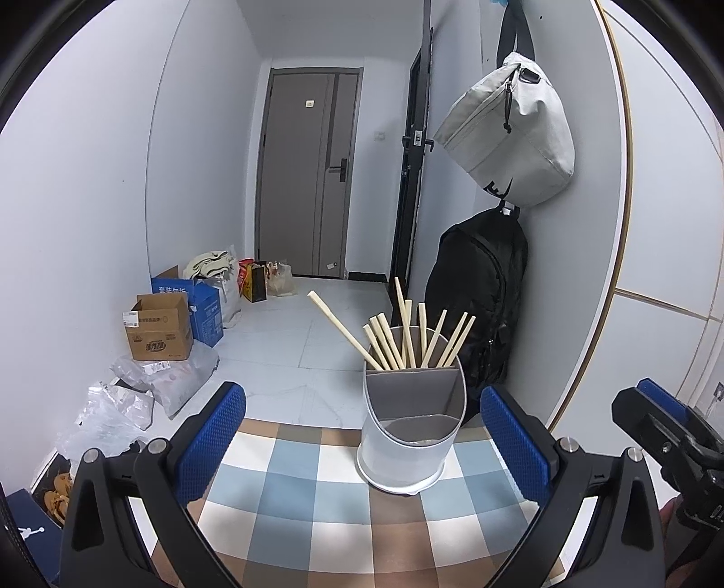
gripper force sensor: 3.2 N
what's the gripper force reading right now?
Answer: 3.2 N
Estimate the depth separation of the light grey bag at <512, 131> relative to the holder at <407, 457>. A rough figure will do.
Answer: 6 cm
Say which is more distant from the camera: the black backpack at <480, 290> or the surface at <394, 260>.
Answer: The surface at <394, 260>
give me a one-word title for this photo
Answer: hallway
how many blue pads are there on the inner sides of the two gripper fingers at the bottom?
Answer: there are two blue pads.
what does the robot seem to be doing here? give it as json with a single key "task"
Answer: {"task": "handling the wooden sticks in the holder"}
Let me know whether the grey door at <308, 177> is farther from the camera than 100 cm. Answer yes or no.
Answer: Yes
